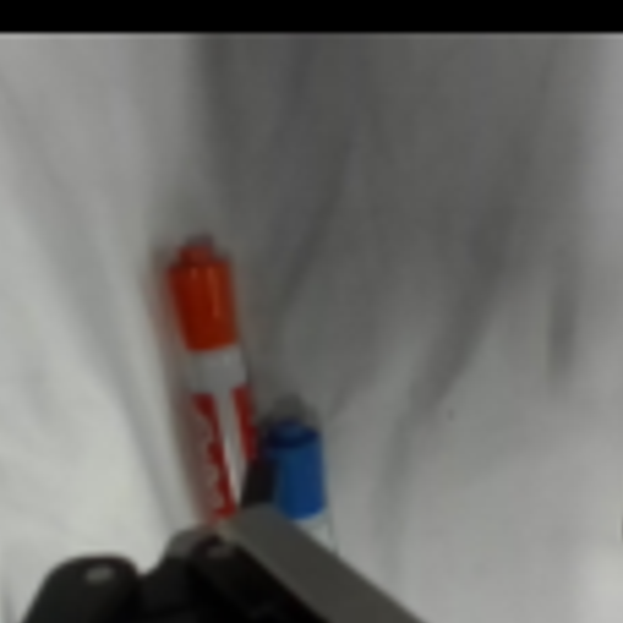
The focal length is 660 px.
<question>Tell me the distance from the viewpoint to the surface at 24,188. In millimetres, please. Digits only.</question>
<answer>188</answer>
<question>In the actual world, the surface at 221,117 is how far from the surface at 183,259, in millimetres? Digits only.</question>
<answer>40</answer>
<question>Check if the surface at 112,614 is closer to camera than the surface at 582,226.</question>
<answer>yes</answer>
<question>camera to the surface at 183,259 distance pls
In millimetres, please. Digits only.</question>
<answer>192</answer>
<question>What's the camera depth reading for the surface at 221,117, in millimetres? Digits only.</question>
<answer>188</answer>
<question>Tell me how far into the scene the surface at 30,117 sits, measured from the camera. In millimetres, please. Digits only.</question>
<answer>185</answer>
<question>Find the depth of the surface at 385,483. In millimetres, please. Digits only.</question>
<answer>210</answer>
